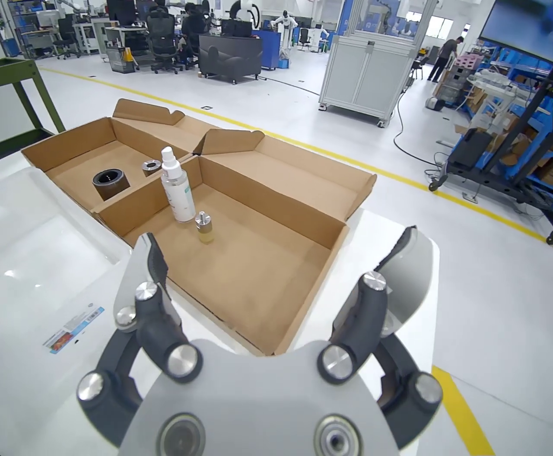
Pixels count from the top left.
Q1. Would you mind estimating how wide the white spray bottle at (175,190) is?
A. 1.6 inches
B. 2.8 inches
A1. A

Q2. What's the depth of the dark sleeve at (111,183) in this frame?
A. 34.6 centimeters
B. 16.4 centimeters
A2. A

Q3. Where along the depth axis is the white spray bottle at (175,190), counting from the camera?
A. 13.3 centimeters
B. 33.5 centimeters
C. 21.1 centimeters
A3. B

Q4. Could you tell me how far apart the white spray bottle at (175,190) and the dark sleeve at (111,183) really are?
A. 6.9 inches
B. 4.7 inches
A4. B

